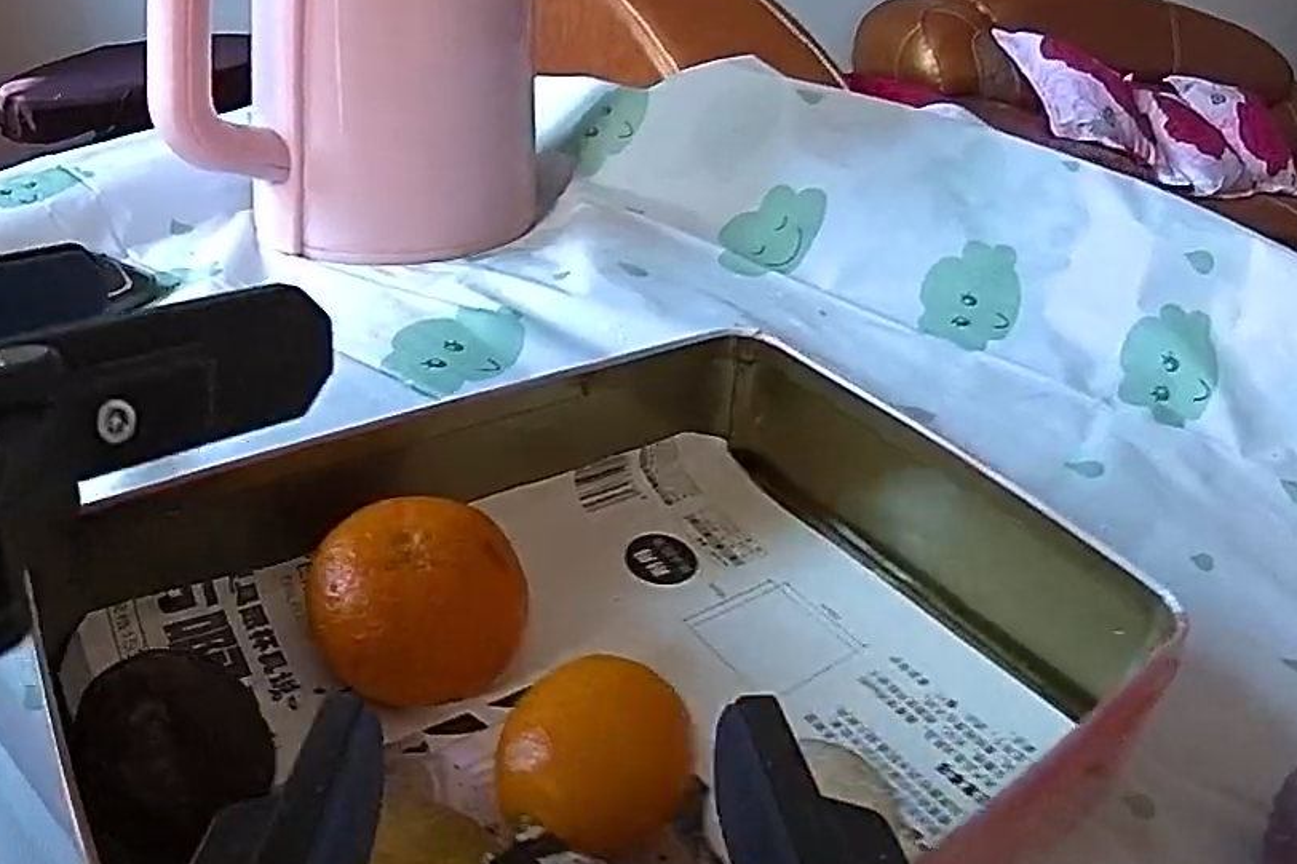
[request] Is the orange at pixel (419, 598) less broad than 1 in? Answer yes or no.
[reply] no
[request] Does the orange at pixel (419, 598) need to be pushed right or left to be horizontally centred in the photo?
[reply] right
